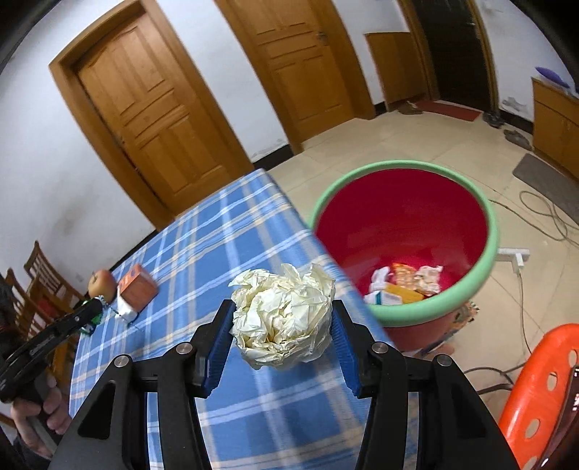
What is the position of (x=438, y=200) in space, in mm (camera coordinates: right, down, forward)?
(230, -70, 271)

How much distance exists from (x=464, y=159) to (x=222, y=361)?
154.4 cm

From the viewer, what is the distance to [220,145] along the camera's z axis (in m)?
1.695

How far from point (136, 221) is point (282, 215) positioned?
5.867 ft

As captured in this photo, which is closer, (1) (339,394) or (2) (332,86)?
(1) (339,394)

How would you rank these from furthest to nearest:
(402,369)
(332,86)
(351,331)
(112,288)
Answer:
(332,86) > (112,288) > (351,331) > (402,369)

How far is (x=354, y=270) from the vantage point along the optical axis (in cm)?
41.0

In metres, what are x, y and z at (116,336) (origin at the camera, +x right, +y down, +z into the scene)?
(-0.270, 0.143, 0.263)

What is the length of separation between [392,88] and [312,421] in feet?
8.369

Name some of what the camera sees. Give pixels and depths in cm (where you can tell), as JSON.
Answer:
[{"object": "orange stool", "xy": [542, 392]}, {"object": "crumpled paper ball", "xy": [283, 317], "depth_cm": 10.3}, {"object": "table", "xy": [289, 415], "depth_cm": 12.5}, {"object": "red bin", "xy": [404, 307], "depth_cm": 16.1}]

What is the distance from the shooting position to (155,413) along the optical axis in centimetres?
15.2

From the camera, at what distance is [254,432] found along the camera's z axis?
0.121m

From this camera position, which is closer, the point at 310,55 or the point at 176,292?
the point at 176,292

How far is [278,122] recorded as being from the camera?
157.8 cm

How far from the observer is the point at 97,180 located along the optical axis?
1.229 m

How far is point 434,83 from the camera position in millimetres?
1586

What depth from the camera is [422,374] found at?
60mm

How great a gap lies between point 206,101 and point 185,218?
1.372m
